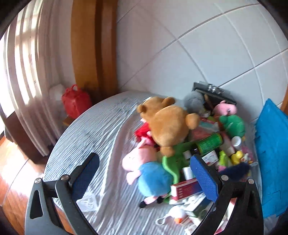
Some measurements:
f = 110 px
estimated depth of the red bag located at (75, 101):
72 centimetres
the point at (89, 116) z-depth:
61 centimetres
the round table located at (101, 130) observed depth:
53 centimetres
